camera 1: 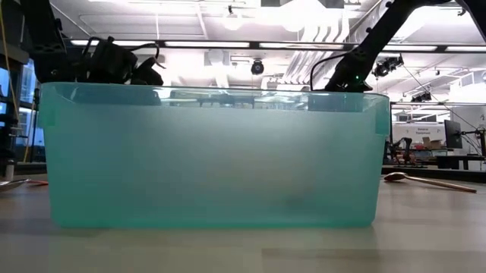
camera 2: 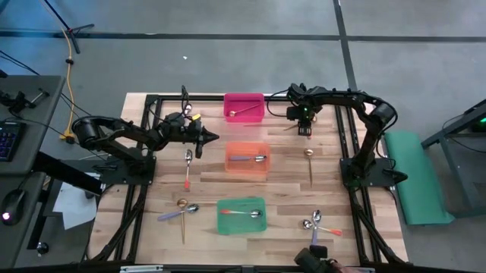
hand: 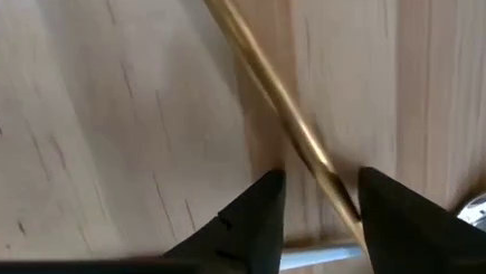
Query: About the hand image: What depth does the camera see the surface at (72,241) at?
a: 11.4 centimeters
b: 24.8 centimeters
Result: a
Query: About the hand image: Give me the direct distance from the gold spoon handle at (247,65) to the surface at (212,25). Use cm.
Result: 1.3 centimeters
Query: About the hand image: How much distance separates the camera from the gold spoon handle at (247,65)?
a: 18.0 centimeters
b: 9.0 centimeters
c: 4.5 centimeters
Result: b
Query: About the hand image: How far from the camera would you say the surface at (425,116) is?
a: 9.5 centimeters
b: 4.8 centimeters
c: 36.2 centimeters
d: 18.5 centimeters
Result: a
